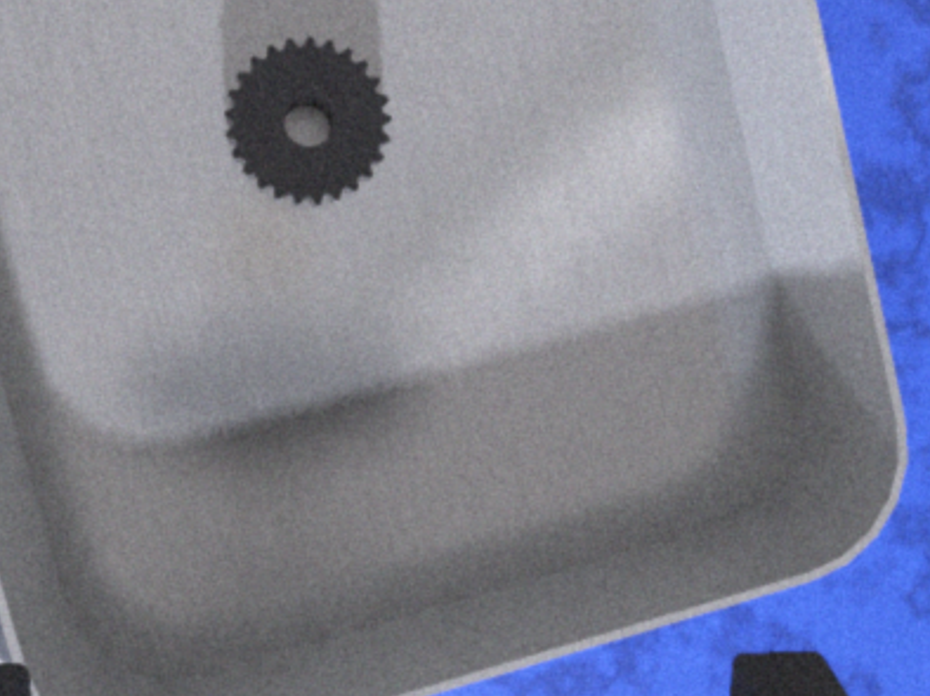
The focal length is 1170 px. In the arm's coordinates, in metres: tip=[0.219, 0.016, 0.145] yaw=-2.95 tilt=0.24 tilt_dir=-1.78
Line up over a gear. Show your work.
Gear: at (324, 93)
Going straight down, the gripper lands at: (315, 430)
Gap right in the image: about 0.002 m
Gap up in the image: about 0.078 m
Image right, in the arm's axes = (cos(yaw), sin(yaw)) = (cos(-2.95), sin(-2.95)) = (-0.982, -0.190)
Image up, in the arm's axes = (-sin(yaw), cos(yaw)) = (0.190, -0.982)
Move = gap right * image right + gap up * image up = 0.002 * (-0.982, -0.190) + 0.078 * (0.190, -0.982) = (0.013, -0.077) m
Goal = tip + move = (0.219, 0.016) + (0.013, -0.077) = (0.232, -0.061) m
Distance to move = sqrt(0.013^2 + (-0.077)^2) = 0.078 m
Lined up already (within 0.02 m)? 0.078 >= 0.02, so no
